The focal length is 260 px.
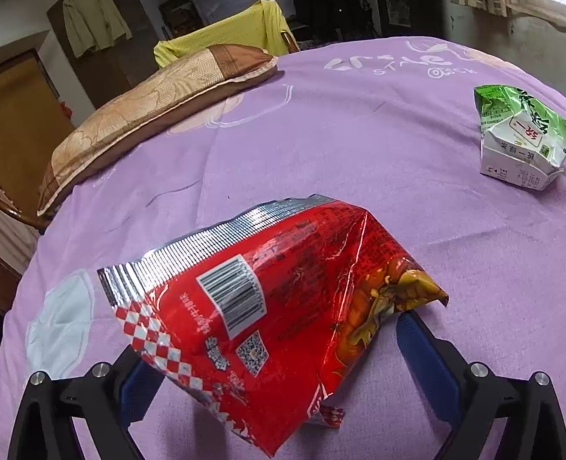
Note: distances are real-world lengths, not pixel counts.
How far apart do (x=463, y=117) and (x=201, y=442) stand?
31.7cm

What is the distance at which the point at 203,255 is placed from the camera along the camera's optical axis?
0.228ft

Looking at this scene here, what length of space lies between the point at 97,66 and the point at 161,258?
8.006 feet

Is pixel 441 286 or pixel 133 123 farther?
pixel 133 123

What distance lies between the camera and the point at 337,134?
22.8 cm

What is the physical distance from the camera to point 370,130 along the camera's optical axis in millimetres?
218

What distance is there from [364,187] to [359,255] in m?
0.09

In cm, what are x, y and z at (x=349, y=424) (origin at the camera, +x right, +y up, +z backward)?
(2.7, -8.0, -8.4)

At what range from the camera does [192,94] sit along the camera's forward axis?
0.41 meters

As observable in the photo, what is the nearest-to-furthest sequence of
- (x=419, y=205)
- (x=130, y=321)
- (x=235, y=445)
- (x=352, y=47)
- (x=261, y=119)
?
1. (x=130, y=321)
2. (x=235, y=445)
3. (x=419, y=205)
4. (x=261, y=119)
5. (x=352, y=47)

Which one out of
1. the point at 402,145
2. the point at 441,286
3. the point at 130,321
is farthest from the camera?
the point at 402,145

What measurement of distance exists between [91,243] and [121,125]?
0.27 m

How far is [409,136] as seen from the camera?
0.20 meters

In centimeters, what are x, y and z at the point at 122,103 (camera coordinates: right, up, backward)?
(-31.6, 25.4, -40.1)

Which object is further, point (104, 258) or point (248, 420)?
point (104, 258)

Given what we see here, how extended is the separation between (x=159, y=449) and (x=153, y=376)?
0.07 metres

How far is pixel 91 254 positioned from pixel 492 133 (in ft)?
1.23

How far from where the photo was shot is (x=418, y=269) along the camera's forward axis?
9.0 centimetres

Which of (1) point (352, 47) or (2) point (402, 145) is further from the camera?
(1) point (352, 47)

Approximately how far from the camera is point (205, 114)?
0.40 meters

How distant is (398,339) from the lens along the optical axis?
0.10m

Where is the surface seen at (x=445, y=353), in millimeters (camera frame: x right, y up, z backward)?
(55, -41, -69)

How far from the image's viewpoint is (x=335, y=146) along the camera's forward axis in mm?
215
